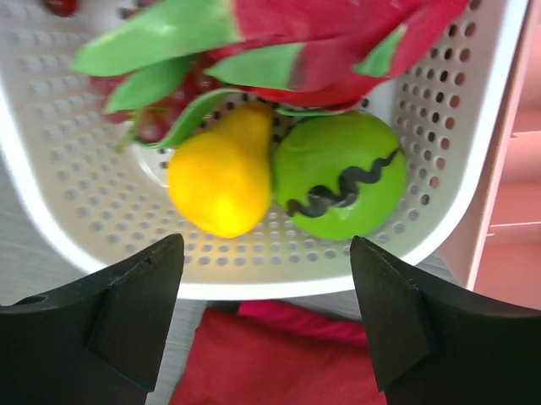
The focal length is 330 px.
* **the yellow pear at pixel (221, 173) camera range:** 18.0 centimeters
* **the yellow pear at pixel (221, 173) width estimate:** 6.1 centimeters
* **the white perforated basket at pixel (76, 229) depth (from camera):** 18.4 centimeters
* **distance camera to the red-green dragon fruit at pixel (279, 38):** 14.3 centimeters
